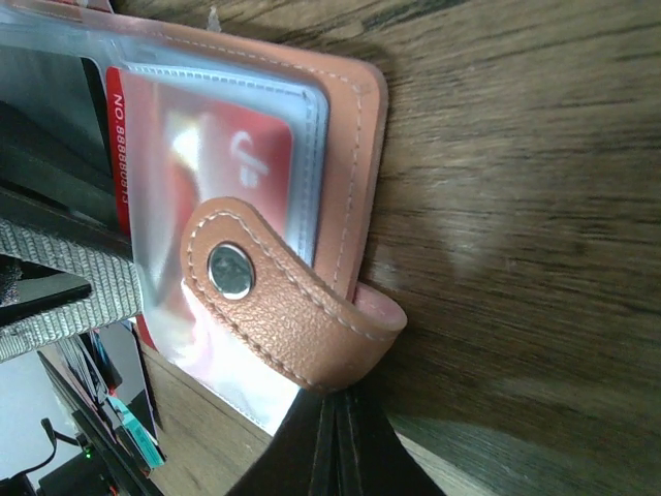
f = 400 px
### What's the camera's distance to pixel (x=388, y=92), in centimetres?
Around 6.2 centimetres.

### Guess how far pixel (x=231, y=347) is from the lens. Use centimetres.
Around 10.6 centimetres.

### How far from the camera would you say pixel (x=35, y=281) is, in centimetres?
Around 12.5 centimetres.

